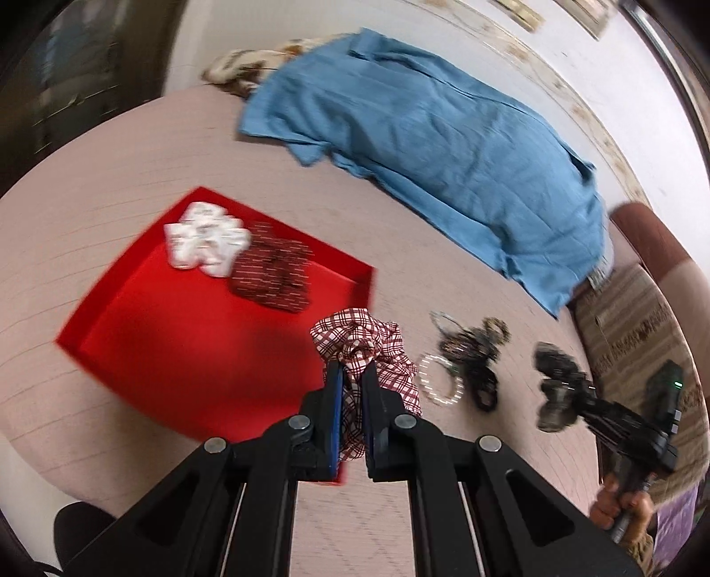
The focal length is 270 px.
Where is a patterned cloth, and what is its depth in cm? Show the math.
Pixel: (267, 273)
Opposite edges: (240, 254), (307, 280)
Size in the image = sqrt((307 - 240)**2 + (280 - 254)**2) = 72 px
Real size ~ 7.0 cm
Distance = focal length * real size / size in the image = 270 * 7.0 / 72 = 26.2 cm
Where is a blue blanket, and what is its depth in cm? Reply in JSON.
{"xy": [395, 115], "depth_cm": 47.6}
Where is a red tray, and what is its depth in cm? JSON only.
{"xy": [208, 361], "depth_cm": 19.7}
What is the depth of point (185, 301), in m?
0.215
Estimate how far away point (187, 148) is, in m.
0.349
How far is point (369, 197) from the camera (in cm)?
49.4
